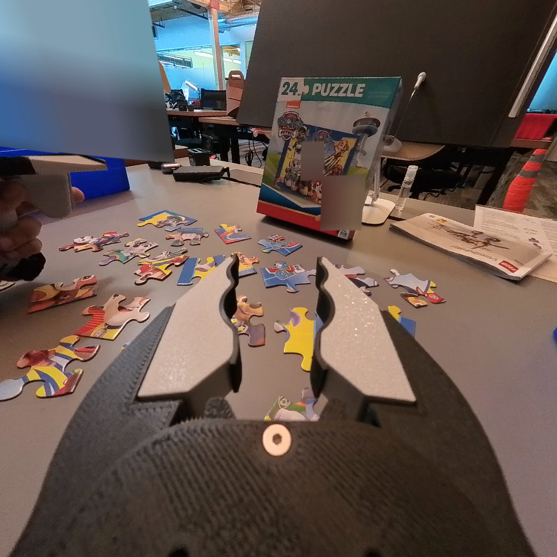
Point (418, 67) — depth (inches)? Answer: Around 13.0 inches.
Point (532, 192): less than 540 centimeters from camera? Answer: Yes.
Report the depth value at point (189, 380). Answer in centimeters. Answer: Around 6.5 centimeters.
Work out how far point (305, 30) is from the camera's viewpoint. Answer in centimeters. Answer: Around 40.6 centimeters.
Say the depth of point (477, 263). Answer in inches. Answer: Around 13.6 inches.
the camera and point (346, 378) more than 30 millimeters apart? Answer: Yes.
